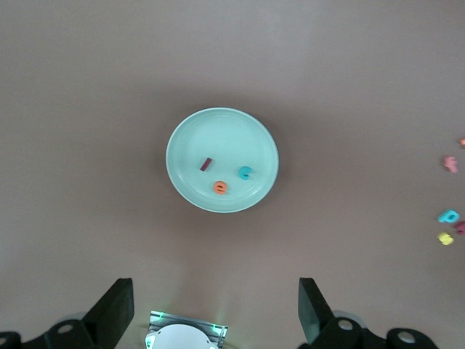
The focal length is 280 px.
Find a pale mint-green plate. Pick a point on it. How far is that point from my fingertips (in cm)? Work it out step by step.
Where the fingertips would meet: at (217, 284), depth ≈ 16.4 cm
Pale mint-green plate: at (225, 134), depth ≈ 49.7 cm
Forward = object depth - fingertip depth = 49.7 - 16.4 = 33.3 cm
Right of the fingertips ≈ -0.6 cm
Down from the fingertips ≈ -13.8 cm
Total distance = √(forward² + right² + down²) = √(33.3² + (-0.6)² + (-13.8)²) = 36.1 cm
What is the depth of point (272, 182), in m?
0.50
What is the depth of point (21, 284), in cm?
67.0
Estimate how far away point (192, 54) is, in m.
0.45
